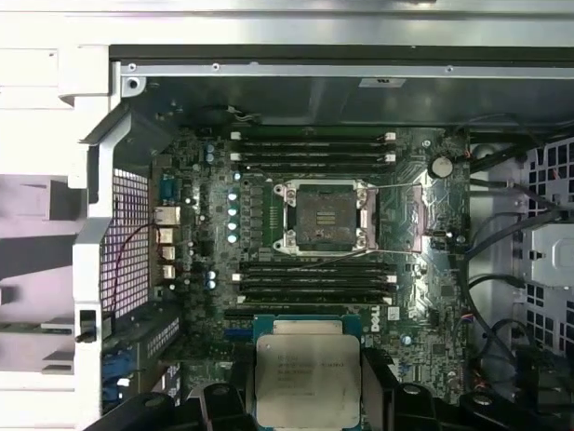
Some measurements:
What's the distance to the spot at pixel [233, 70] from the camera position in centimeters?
22.0
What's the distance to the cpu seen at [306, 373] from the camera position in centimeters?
15.0
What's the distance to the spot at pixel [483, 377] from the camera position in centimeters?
36.6
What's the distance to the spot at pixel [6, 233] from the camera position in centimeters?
38.1
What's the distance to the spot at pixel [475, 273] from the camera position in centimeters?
37.8
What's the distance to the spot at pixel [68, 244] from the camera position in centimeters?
34.8
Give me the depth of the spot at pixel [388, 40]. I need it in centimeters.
39.2
